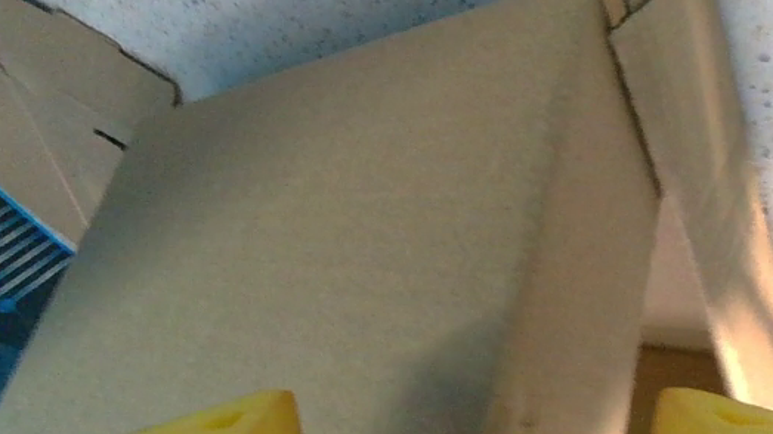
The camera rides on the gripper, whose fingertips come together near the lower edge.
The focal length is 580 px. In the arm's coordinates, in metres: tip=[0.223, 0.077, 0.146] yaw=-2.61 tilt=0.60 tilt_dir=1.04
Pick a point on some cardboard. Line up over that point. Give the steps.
Cardboard: pixel (76, 98)
Spot straight below the gripper: (640, 151)
Gap right in the picture ≈ -0.380 m
Gap up in the picture ≈ -0.114 m (measured in the arm's xy plane; from this camera angle, the point appears above the landing spot)
Picture right, in the arm's axes = (cos(yaw), sin(yaw)) = (cos(-2.61), sin(-2.61)) = (-0.862, -0.507)
Picture up, in the arm's axes = (-sin(yaw), cos(yaw)) = (0.507, -0.862)
Move = gap right * picture right + gap up * picture up = -0.380 * (-0.862, -0.507) + (-0.114) * (0.507, -0.862) = (0.270, 0.291) m
Goal = tip + move = (0.223, 0.077) + (0.270, 0.291) = (0.493, 0.368) m
Length of the move = sqrt(0.270^2 + 0.291^2) = 0.397 m
Already lined up (within 0.02 m)? 0.397 >= 0.02, so no
